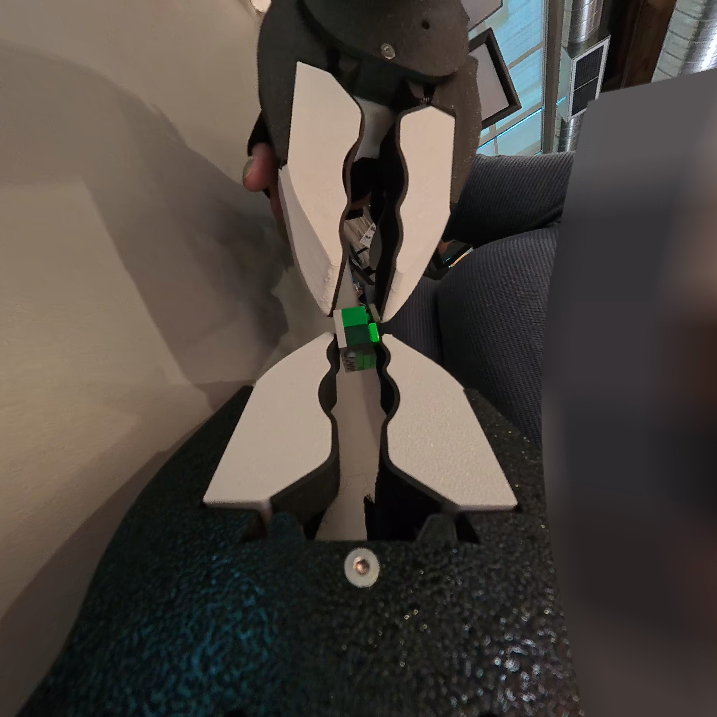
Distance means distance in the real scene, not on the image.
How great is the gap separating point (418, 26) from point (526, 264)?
0.191 metres

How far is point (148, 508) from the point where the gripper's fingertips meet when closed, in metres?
0.101

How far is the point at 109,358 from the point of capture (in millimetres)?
93

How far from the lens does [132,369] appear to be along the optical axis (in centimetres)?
9.8

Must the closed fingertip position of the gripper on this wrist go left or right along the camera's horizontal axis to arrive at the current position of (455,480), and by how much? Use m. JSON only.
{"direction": "right", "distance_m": 0.022}

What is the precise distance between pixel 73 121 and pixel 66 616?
0.160 m

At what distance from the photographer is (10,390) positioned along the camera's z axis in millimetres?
72

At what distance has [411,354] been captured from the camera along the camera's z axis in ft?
0.364

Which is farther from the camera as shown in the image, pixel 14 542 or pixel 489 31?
pixel 489 31

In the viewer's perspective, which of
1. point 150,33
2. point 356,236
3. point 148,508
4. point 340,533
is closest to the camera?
point 148,508

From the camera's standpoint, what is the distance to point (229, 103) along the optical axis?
244 mm

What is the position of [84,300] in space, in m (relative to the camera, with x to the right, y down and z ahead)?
(-0.085, -0.018, 0.094)

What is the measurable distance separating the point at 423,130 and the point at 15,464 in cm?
16.8

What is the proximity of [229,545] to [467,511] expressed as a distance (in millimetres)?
47

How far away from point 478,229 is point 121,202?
349mm

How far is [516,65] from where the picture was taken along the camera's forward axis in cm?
384.2

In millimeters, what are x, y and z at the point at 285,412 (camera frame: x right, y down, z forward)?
(-21, 15, 86)

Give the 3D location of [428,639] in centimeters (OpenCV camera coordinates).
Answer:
(1.0, 3.9, 4.2)

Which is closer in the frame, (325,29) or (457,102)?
(325,29)

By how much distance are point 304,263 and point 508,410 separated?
0.617 feet

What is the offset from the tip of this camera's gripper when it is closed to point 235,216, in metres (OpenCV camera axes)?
(-0.076, -0.079, 0.042)

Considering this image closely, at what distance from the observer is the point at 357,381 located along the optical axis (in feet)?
0.831

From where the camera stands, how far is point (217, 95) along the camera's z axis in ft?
0.757

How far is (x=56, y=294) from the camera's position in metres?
0.088

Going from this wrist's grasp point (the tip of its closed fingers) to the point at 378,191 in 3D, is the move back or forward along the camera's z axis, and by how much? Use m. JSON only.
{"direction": "forward", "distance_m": 0.020}

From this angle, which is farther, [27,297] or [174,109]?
[174,109]

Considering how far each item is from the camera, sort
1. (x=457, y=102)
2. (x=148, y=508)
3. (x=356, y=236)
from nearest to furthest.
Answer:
1. (x=148, y=508)
2. (x=457, y=102)
3. (x=356, y=236)
